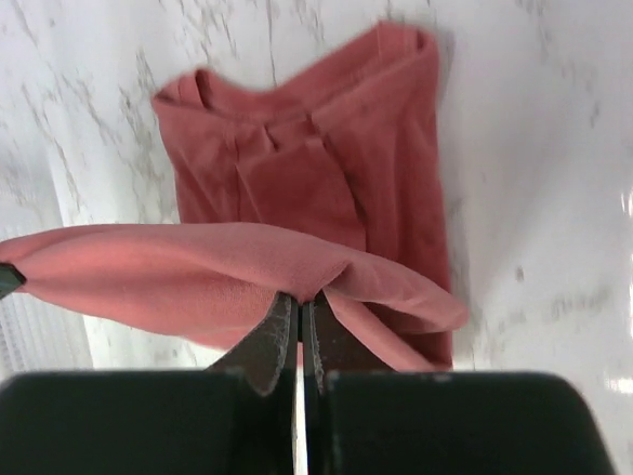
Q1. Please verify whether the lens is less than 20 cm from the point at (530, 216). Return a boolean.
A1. false

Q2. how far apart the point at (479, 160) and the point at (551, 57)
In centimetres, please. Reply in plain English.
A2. The point at (551, 57) lies at a distance from the point at (479, 160) of about 6.3 cm.

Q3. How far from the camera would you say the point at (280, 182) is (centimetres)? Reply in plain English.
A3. The distance from the camera to the point at (280, 182) is 31.0 cm.

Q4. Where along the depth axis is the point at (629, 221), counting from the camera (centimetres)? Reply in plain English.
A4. From where the picture was taken, the point at (629, 221) is about 22.0 cm away.

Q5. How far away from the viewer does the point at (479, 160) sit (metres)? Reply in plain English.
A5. Looking through the camera, the point at (479, 160) is about 0.252 m away.

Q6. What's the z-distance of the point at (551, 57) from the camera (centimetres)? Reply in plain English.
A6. Seen from the camera, the point at (551, 57) lies at a depth of 21.9 cm.

